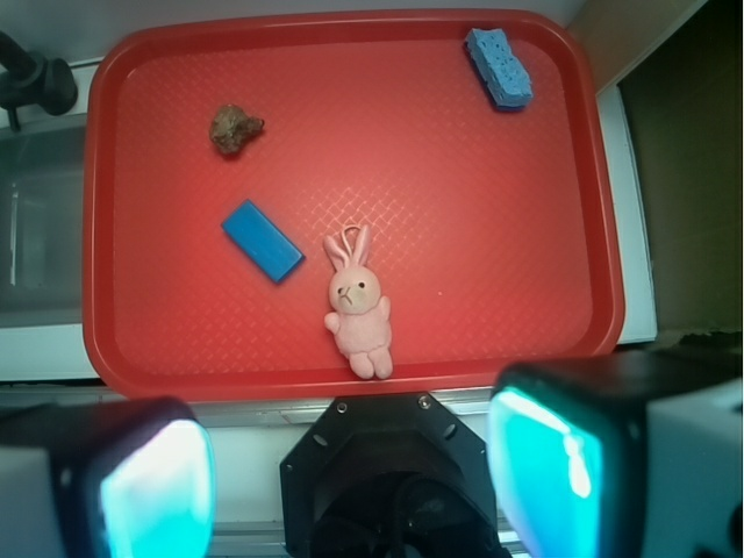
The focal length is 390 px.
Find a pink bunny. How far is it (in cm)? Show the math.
Position in the image: (360, 320)
Edge pixels: (331, 303), (390, 301)
Size in the image = sqrt((390 - 331)**2 + (303 - 301)**2) = 59 px
Physical size ~ 4.0 cm
Distance from the camera = focal length * physical size / size in the image = 390 * 4.0 / 59 = 26.4 cm
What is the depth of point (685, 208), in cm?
26.3
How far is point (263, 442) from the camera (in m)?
0.28
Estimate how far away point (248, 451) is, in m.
0.28
